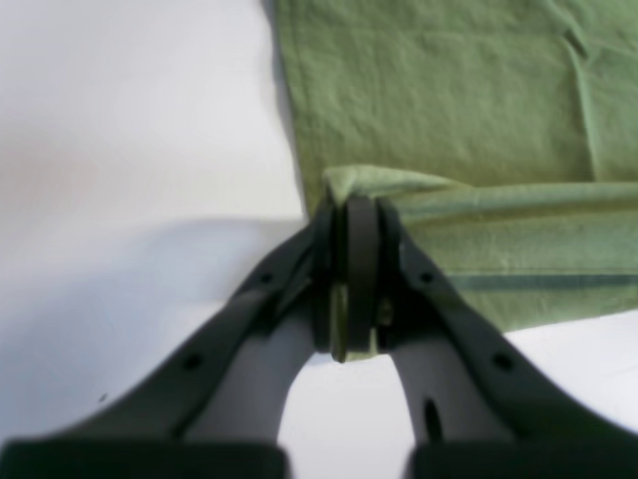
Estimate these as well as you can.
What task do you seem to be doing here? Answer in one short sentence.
I seem to be folding or unfolding a piece of green fabric.
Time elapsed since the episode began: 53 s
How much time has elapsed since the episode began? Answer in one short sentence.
53 seconds have elapsed since the episode began.
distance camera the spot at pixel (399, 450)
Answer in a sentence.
I'd say 17.5cm.
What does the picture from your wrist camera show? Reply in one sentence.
A dark gripper is pinching the edge of a green piece of fabric that lies partly folded on a white surface.
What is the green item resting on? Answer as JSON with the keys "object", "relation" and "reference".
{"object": "green fabric", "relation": "on", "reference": "white surface"}
